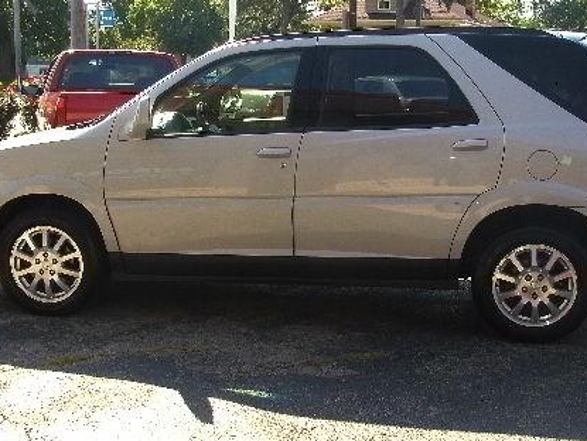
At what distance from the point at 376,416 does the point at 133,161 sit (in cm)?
235

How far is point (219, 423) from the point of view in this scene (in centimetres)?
449

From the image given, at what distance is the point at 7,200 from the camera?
20.3 ft

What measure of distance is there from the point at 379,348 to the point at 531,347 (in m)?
0.90

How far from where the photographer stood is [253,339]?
5806mm

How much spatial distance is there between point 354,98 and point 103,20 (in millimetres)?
27955

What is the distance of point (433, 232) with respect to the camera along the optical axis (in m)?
5.64

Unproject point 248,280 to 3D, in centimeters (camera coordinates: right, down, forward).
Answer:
(-28, 37, 595)

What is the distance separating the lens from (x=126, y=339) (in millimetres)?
5818

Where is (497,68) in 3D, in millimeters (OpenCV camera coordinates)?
(1206, -901, 5649)

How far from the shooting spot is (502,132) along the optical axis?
5.55 meters

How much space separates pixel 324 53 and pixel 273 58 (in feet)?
1.07

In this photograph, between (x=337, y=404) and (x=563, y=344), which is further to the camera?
(x=563, y=344)

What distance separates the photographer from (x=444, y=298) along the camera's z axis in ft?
22.3

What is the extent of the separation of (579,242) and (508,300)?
54cm

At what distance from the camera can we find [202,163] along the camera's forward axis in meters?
5.86

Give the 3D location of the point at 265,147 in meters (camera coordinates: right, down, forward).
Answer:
(-0.17, -0.44, 5.78)

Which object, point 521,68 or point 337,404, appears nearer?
point 337,404

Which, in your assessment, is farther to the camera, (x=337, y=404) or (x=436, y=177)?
(x=436, y=177)

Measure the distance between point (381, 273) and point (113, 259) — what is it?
5.57 feet

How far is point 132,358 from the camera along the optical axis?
547 centimetres
